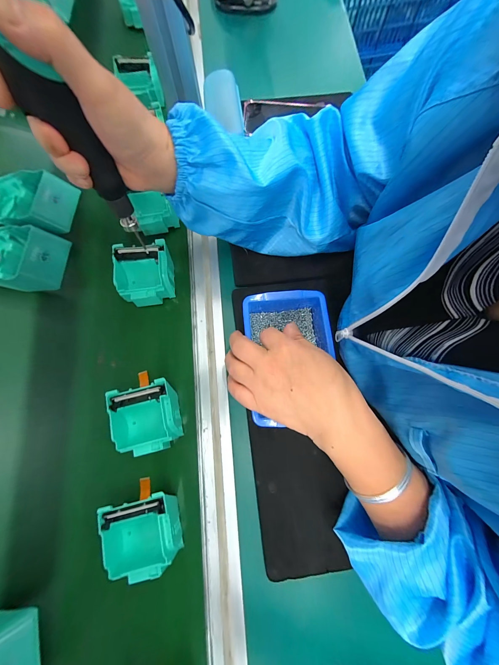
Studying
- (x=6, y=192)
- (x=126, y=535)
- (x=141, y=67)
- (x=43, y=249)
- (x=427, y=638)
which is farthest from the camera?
(x=141, y=67)

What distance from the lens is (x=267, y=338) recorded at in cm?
26.3

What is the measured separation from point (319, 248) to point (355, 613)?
1.491 ft

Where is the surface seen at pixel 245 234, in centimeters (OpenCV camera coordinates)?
(-0.5, -11.8, 29.2)

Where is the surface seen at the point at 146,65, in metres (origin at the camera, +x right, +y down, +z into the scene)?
(-0.176, -0.458, 0.416)

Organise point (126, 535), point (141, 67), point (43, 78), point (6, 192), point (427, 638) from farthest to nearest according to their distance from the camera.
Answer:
point (141, 67) → point (6, 192) → point (126, 535) → point (427, 638) → point (43, 78)

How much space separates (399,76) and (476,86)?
108 millimetres

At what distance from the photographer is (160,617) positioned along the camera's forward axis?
30.6cm

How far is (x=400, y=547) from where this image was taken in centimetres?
19.4

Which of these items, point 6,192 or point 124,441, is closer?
point 124,441

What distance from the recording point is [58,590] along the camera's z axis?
0.297 m

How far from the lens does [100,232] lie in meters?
0.400

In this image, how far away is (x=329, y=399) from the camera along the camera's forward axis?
221mm

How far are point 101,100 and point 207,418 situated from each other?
1.026ft

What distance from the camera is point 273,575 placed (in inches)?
10.50

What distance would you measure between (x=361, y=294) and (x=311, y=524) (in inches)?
10.08

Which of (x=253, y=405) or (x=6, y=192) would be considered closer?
(x=253, y=405)

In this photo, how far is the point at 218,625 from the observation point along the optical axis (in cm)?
26.8

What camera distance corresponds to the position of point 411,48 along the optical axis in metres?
0.205

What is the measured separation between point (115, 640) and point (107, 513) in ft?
0.566

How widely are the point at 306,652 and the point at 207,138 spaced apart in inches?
21.03

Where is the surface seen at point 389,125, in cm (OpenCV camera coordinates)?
(12.4, -18.3, 21.5)

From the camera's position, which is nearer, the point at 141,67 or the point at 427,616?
the point at 427,616
